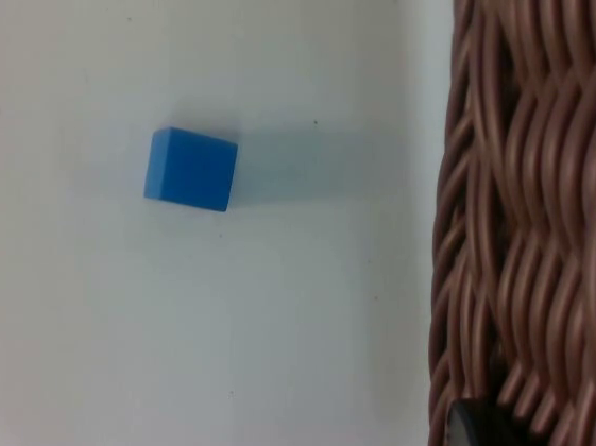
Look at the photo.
Measured side to side, is the small blue block larger than 3.3 inches? (yes/no)
No.
